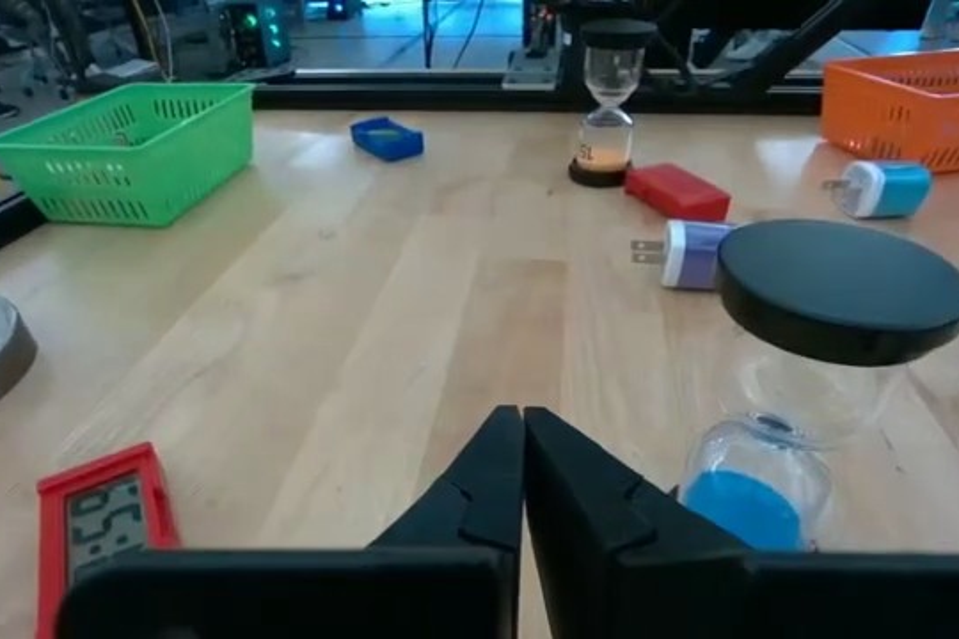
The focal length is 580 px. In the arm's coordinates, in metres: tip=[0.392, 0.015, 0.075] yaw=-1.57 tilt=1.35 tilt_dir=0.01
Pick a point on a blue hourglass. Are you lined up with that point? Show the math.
Blue hourglass: pixel (816, 355)
Spot straight below the gripper: below the picture
Gap right in the picture ≈ 0.056 m
Gap up in the picture ≈ 0.006 m
Picture right, in the arm's axes = (cos(yaw), sin(yaw)) = (cos(-1.57), sin(-1.57)) = (0.001, -1.000)
Picture up, in the arm's axes = (-sin(yaw), cos(yaw)) = (1.000, 0.001)
Move = gap right × picture right + gap up × picture up = 0.056 × (0.001, -1.000) + 0.006 × (1.000, 0.001) = (0.006, -0.056) m
New position = tip + move = (0.392, 0.015) + (0.006, -0.056) = (0.398, -0.041) m
Distance to move = √(0.006² + (-0.056)²) = 0.056 m
Lined up (within 0.02 m)? 0.056 ≥ 0.02, so no
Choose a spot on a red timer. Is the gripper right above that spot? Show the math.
Red timer: pixel (107, 524)
Spot straight below the gripper: below the picture
Gap right in the picture ≈ -0.123 m
Gap up in the picture ≈ 0.032 m
Picture right, in the arm's axes = (cos(yaw), sin(yaw)) = (cos(-1.57), sin(-1.57)) = (0.001, -1.000)
Picture up, in the arm's axes = (-sin(yaw), cos(yaw)) = (1.000, 0.001)
Move = gap right × picture right + gap up × picture up = -0.123 × (0.001, -1.000) + 0.032 × (1.000, 0.001) = (0.032, 0.123) m
New position = tip + move = (0.392, 0.015) + (0.032, 0.123) = (0.424, 0.138) m
Distance to move = √(0.032² + 0.123²) = 0.127 m
Lined up (within 0.02 m)? 0.127 ≥ 0.02, so no
